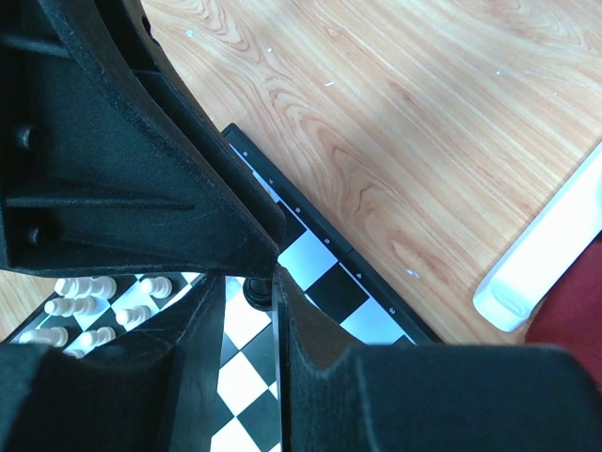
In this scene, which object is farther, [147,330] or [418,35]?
[418,35]

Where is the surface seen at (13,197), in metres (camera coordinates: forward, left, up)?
(0.097, 0.073, 0.007)

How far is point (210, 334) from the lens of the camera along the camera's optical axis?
4.16 inches

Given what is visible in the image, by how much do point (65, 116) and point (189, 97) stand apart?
0.127 ft

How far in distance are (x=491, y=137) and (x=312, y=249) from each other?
15.3 cm

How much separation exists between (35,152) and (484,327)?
0.915 feet

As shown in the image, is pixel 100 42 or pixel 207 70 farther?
pixel 207 70

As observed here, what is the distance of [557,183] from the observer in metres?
0.292

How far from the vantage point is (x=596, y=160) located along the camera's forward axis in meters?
0.273

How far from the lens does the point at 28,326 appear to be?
320 millimetres

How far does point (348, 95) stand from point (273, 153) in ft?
0.249

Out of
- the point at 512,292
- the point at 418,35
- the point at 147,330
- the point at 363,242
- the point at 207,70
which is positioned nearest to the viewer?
the point at 147,330

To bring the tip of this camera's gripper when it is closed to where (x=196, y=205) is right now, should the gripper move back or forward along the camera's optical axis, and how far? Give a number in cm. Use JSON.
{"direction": "back", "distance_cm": 3.0}

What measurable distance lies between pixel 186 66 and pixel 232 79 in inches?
1.94

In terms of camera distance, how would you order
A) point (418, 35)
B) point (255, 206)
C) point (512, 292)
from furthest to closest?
point (418, 35) > point (512, 292) > point (255, 206)

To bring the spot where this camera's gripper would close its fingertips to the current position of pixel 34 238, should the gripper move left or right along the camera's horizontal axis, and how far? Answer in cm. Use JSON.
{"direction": "left", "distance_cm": 5.6}

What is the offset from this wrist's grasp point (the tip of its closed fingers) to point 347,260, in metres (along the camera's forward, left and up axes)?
(0.141, -0.051, -0.006)

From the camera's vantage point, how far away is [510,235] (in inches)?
11.45

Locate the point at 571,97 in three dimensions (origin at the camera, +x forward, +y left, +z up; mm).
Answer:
(301, -190, 91)

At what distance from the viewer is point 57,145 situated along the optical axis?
103 mm

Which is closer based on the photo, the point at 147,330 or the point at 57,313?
the point at 147,330

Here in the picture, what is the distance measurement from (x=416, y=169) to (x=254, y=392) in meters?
0.200

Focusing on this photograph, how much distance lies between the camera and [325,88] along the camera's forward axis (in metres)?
0.334

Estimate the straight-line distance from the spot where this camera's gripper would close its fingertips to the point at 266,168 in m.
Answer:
0.177

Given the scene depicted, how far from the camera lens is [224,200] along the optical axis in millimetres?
117

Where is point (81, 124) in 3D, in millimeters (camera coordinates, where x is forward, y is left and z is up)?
(101, 58, 27)

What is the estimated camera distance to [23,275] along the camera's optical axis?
1.151ft
